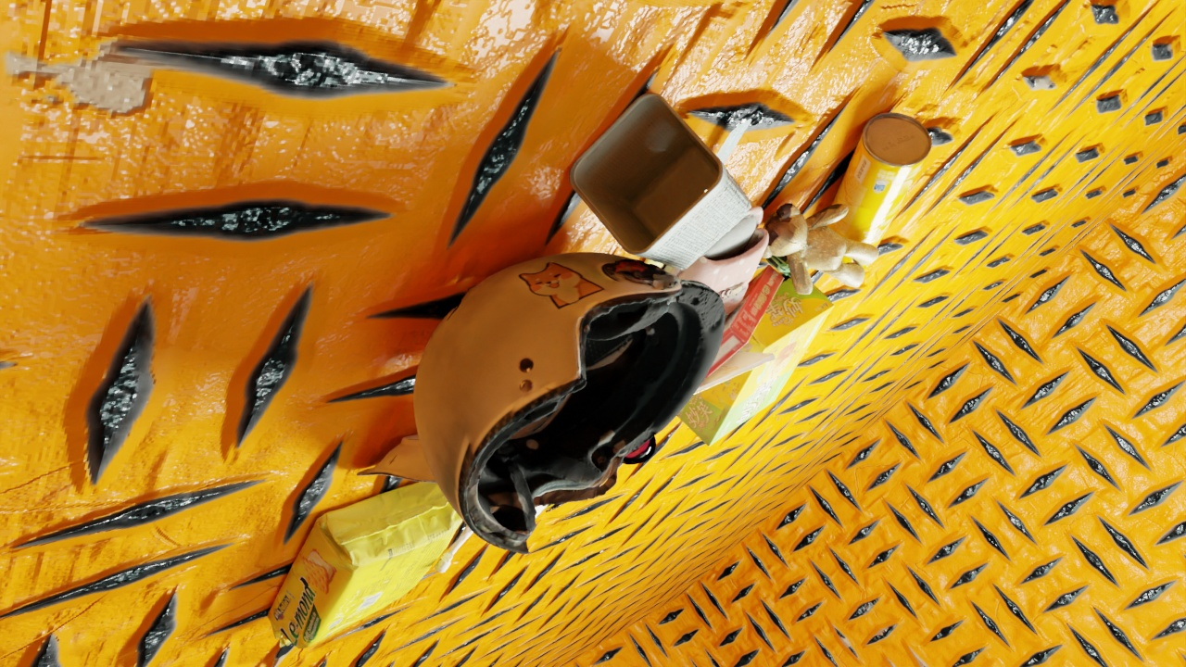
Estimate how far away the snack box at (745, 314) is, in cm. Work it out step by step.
Opposite edges: (772, 266), (711, 375)
True size ≈ 14.0 cm
Size in pixels = sqrt((772 - 711)^2 + (375 - 266)^2) = 125 px
Focal length ≈ 850 px
Depth = focal length * true size / size in pixels = 850 * 14.0 / 125 = 95.2 cm
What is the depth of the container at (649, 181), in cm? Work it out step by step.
Opposite edges: (604, 132), (711, 248)
True size ≈ 11.9 cm
Size in pixels = sqrt((711 - 604)^2 + (248 - 132)^2) = 158 px
Depth = focal length * true size / size in pixels = 850 * 11.9 / 158 = 64.0 cm
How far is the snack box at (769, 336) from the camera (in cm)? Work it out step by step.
Opposite edges: (819, 289), (701, 439)
True size ≈ 25.4 cm
Size in pixels = sqrt((819 - 701)^2 + (439 - 289)^2) = 191 px
Depth = focal length * true size / size in pixels = 850 * 25.4 / 191 = 113.0 cm
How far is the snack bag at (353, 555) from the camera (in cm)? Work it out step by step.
Opposite edges: (269, 619), (454, 511)
True size ≈ 23.4 cm
Size in pixels = sqrt((454 - 269)^2 + (619 - 511)^2) = 214 px
Depth = focal length * true size / size in pixels = 850 * 23.4 / 214 = 92.9 cm
